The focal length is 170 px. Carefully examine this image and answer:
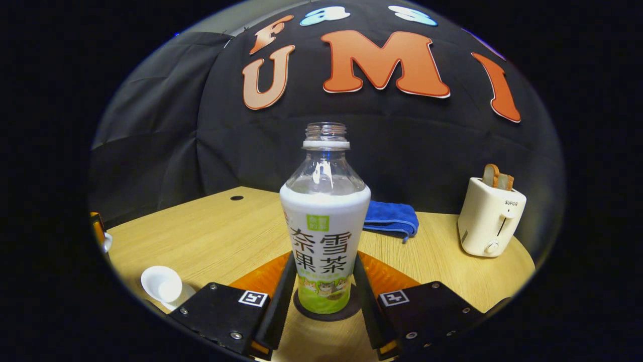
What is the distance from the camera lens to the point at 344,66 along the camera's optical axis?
34.0 cm

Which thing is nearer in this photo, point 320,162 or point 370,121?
point 320,162

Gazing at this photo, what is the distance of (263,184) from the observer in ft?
2.079

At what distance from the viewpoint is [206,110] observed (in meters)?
0.680

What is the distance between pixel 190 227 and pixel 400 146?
62.6cm

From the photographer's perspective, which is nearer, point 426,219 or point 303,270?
point 303,270

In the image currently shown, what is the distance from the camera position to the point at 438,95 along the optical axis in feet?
0.859

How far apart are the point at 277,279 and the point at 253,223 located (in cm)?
32.9

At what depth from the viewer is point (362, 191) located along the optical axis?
0.088 m

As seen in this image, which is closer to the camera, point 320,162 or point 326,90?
point 320,162

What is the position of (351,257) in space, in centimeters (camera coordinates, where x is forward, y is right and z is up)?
(9.8, 1.9, -5.5)

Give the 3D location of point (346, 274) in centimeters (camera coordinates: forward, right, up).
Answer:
(10.2, 1.8, -7.6)

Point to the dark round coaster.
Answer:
(301, 309)

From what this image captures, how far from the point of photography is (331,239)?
82mm

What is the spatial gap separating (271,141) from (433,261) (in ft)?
2.029

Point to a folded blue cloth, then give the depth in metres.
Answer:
[391,218], 0.346 metres

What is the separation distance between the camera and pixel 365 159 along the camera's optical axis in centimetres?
42.4

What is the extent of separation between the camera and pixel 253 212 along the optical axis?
1.475ft

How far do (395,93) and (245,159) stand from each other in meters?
0.622
